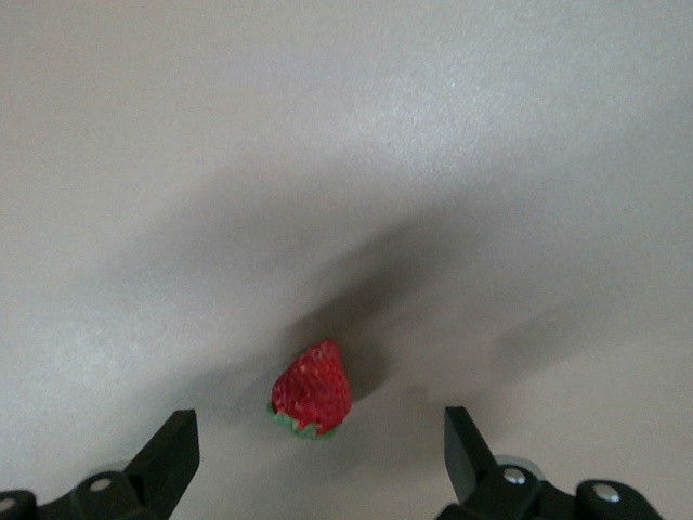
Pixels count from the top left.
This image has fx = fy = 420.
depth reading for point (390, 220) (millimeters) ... 164
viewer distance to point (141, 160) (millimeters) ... 169
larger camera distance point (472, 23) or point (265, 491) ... point (265, 491)
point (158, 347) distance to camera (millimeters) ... 182
